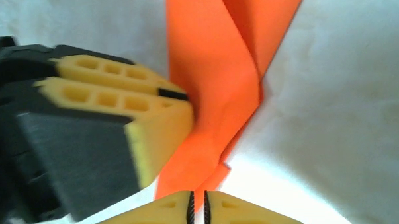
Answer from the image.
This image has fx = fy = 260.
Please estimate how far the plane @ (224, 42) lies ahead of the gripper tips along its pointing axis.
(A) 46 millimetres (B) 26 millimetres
A
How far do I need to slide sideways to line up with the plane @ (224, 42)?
Right 11 millimetres
